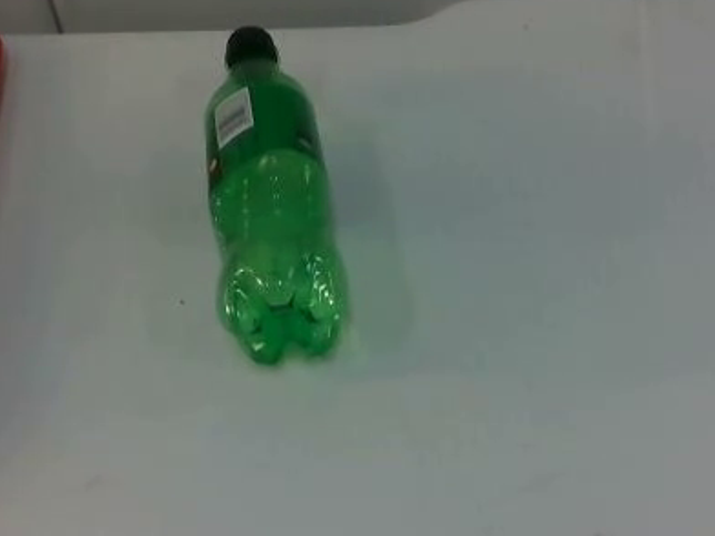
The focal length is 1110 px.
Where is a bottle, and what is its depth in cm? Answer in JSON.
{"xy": [283, 285], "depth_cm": 50.7}
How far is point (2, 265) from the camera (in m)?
0.607
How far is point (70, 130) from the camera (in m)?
0.685
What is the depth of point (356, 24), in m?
0.769
